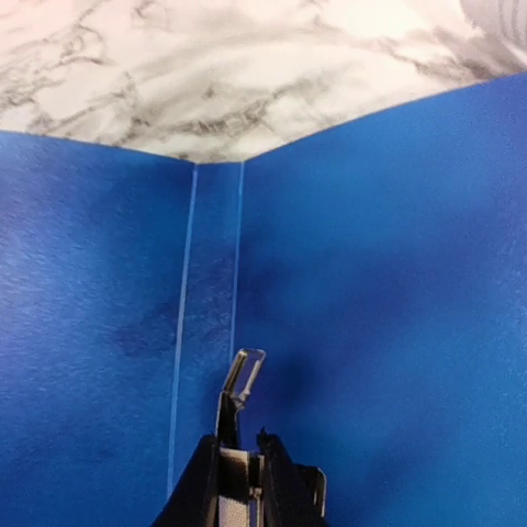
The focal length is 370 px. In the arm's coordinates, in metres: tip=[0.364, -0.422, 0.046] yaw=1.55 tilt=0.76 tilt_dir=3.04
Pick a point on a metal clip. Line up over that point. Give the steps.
Metal clip: pixel (245, 376)
Going straight down, the gripper lands at: (240, 451)
Gap right in the image ≈ 0.003 m
Gap up in the image ≈ 0.021 m
Image right, in the arm's axes = (cos(yaw), sin(yaw)) = (cos(1.55), sin(1.55)) = (0.021, 1.000)
Image up, in the arm's axes = (-sin(yaw), cos(yaw)) = (-1.000, 0.021)
Move = gap right × image right + gap up × image up = 0.003 × (0.021, 1.000) + 0.021 × (-1.000, 0.021) = (-0.021, 0.003) m
New position = tip + move = (0.364, -0.422) + (-0.021, 0.003) = (0.343, -0.419) m
Distance to move = √((-0.021)² + 0.003²) = 0.021 m
Lined up to begin with (within 0.02 m)? 0.021 ≥ 0.02, so no
